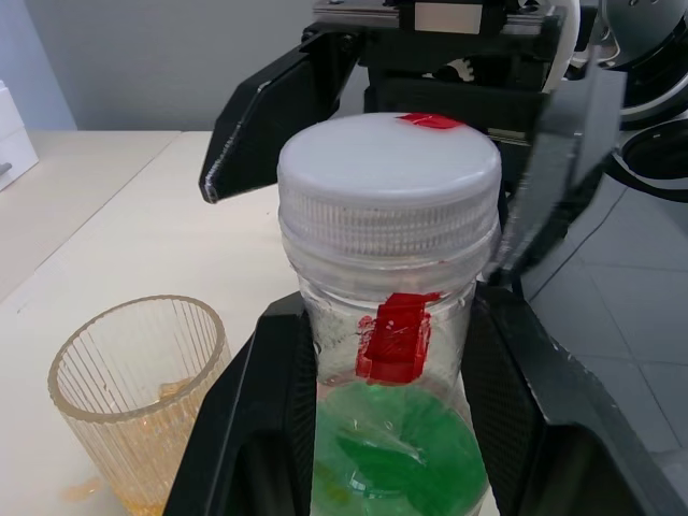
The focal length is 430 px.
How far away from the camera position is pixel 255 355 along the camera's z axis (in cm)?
6.9

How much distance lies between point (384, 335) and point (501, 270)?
0.022 m

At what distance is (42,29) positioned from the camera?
2.398ft

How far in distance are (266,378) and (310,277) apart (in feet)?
0.058

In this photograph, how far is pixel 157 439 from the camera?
0.550 ft

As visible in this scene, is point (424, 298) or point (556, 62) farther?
point (556, 62)

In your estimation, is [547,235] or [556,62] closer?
[547,235]

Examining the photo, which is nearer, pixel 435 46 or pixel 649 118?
pixel 435 46

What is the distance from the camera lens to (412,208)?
0.195 feet

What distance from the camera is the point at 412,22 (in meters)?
0.116

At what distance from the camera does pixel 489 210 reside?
0.217ft

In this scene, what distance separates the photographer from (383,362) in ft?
0.248

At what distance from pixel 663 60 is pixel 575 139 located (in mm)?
188

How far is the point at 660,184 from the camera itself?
263 mm

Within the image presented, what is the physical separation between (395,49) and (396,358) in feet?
0.304

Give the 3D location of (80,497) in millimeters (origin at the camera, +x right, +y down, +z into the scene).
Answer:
(-137, 125, 221)

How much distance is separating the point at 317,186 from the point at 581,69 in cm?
8.5

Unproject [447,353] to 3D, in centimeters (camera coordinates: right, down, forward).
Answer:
(2.0, 1.8, 8.0)

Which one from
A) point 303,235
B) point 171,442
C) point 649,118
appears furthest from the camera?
point 649,118

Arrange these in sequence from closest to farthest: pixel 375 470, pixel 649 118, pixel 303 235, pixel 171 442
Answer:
1. pixel 303 235
2. pixel 375 470
3. pixel 171 442
4. pixel 649 118

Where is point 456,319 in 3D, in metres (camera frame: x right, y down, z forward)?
(0.020, 0.011, 0.076)

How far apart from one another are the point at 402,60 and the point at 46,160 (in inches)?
24.45

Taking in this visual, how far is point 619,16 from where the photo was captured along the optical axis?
203 millimetres
